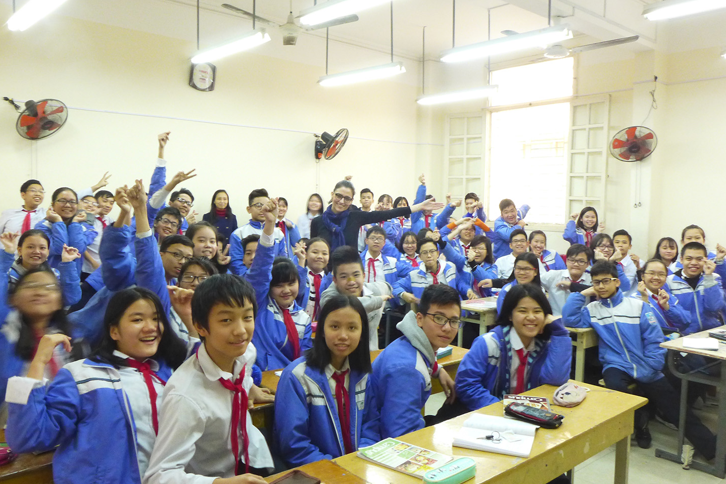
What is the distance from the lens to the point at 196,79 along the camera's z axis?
258 inches

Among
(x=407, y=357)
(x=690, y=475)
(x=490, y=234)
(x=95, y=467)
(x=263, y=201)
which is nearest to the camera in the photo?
(x=95, y=467)

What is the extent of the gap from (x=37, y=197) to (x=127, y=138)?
1487mm

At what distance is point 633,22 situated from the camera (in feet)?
20.8

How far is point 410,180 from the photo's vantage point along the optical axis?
368 inches

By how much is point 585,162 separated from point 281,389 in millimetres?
7011

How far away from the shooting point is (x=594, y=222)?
6.52 m

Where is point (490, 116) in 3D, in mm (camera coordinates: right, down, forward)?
(2173, -2134, 8814)

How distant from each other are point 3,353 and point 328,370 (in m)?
1.09

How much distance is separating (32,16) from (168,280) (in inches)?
120

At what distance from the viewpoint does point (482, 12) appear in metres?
6.94

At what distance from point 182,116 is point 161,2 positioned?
4.42 ft

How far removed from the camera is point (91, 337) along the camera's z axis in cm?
211

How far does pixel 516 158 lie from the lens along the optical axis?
8.57 m

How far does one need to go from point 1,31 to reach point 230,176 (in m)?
2.82

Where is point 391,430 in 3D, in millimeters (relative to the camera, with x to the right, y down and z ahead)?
(101, 671, 1850)

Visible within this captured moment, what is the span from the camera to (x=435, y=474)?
4.57 ft

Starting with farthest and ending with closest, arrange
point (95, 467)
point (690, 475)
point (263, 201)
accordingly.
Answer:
point (263, 201) > point (690, 475) > point (95, 467)

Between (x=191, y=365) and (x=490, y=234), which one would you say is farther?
(x=490, y=234)

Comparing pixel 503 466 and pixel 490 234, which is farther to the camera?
pixel 490 234

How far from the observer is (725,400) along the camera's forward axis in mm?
2805

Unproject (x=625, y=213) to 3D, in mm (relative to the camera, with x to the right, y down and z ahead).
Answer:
(3662, -391, 7184)
